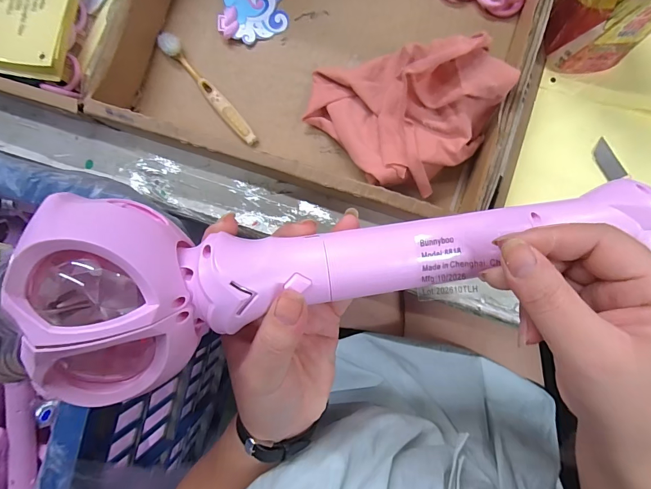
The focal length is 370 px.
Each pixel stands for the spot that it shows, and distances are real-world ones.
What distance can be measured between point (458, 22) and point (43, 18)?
373 millimetres

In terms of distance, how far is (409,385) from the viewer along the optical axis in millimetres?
364

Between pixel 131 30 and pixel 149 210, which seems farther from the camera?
pixel 131 30

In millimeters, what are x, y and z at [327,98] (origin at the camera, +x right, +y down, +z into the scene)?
(2, -135, 341)

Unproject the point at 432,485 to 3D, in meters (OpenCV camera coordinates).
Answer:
(0.069, 0.154, 0.234)

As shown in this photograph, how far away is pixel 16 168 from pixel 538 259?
0.36 metres

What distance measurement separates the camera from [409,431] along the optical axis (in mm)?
268

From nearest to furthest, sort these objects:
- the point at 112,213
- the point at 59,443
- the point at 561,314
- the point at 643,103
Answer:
the point at 561,314 → the point at 112,213 → the point at 59,443 → the point at 643,103

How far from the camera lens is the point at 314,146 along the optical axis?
355 millimetres

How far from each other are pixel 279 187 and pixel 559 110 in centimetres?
26.9

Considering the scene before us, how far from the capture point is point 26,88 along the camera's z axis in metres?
0.34

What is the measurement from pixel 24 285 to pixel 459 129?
29.5cm

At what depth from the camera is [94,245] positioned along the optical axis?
15.6 cm

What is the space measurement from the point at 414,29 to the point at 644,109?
218mm

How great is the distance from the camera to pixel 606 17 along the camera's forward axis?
0.851 feet

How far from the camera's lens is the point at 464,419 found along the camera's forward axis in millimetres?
330

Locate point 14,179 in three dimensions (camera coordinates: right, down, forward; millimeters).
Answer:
(-232, -48, 285)

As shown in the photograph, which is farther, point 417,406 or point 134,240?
point 417,406

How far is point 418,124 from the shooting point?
31.1 cm

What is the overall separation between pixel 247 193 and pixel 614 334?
303 millimetres

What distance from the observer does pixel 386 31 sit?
1.148ft

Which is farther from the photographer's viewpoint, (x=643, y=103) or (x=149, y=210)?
(x=643, y=103)

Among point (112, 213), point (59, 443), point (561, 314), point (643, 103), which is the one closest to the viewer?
point (561, 314)
